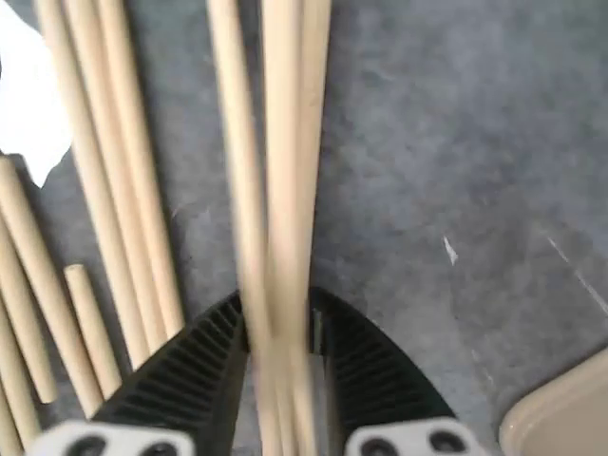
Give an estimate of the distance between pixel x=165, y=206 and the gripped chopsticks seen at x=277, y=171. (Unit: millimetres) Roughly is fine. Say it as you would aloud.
thirty-six millimetres
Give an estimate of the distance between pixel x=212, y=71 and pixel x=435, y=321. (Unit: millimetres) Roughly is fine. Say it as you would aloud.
ninety-four millimetres
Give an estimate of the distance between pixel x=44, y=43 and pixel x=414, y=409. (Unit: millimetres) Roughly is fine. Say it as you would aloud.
one hundred fourteen millimetres
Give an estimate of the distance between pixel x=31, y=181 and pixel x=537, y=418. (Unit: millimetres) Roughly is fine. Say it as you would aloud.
one hundred sixty-four millimetres
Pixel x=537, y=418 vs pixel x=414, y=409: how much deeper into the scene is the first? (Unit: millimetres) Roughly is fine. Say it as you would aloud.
fifty-three millimetres
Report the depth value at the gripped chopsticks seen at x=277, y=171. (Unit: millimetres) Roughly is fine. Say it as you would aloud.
one hundred three millimetres
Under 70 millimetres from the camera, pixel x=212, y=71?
no
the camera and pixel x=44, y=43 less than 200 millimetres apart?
yes
